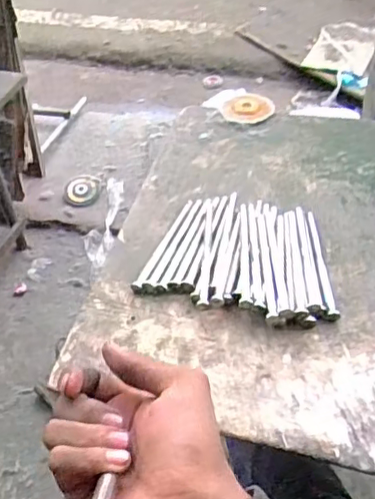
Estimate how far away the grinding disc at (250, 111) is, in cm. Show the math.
Opposite edges: (219, 109), (275, 109)
Actual size ≈ 9.6 cm
Size in the image = 275 - 219 = 56 px
Focal length ≈ 590 px
Distance from the camera = focal length * actual size / size in the image = 590 * 9.6 / 56 = 101.1 cm
